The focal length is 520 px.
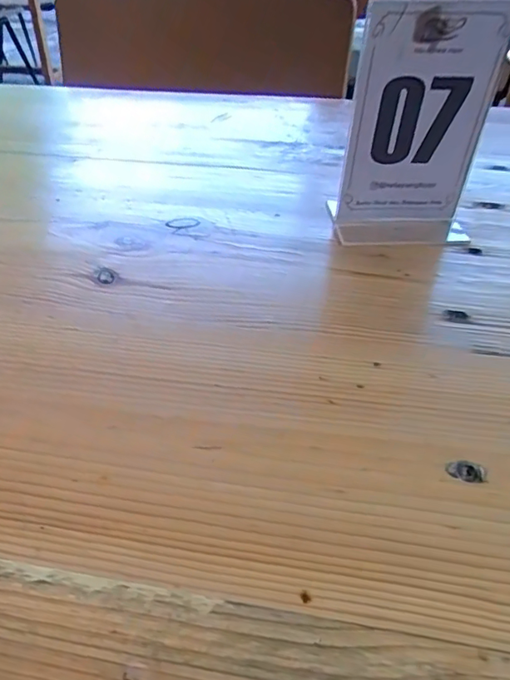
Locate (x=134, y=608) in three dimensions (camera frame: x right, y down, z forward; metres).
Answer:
(-0.038, 0.085, 0.158)

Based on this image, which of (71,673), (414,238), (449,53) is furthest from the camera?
(414,238)

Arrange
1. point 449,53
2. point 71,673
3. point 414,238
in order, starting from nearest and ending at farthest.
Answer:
point 71,673 < point 449,53 < point 414,238

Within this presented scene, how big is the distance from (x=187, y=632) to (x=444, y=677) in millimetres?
75

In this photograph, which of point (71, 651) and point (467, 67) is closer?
point (71, 651)

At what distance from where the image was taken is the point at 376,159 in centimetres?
33.8

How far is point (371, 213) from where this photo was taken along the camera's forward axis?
35.9cm

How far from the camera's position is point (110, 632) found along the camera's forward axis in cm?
15.1

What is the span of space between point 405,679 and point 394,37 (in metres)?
0.295

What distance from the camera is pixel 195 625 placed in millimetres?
154

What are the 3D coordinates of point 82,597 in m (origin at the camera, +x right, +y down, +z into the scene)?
(-0.055, 0.083, 0.159)

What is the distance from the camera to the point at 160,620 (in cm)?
15.5

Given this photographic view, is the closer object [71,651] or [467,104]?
[71,651]

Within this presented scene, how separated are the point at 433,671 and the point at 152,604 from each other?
85mm

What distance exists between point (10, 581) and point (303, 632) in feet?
0.315

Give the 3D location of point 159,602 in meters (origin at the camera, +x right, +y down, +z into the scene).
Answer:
(-0.031, 0.084, 0.160)

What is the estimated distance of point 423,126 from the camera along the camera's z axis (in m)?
0.323

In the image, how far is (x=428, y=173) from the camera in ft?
1.130

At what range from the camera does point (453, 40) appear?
0.303 metres

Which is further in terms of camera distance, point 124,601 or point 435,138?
point 435,138

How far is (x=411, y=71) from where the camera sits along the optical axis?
305mm

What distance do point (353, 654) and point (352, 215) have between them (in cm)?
27.6
